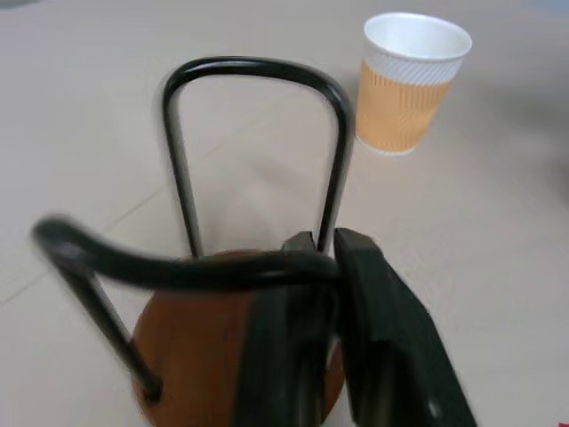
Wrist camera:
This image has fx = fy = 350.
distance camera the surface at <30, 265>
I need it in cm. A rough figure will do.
Approximately 22 centimetres.
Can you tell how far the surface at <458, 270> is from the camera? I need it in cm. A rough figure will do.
Looks like 22 centimetres.
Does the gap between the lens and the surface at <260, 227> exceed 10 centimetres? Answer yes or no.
Yes.
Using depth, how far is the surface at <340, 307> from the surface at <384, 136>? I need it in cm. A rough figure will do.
That's roughly 23 centimetres.
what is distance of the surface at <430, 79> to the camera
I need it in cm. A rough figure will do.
That's 23 centimetres.
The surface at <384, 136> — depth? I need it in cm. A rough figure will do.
The camera is 27 centimetres from the surface at <384, 136>.
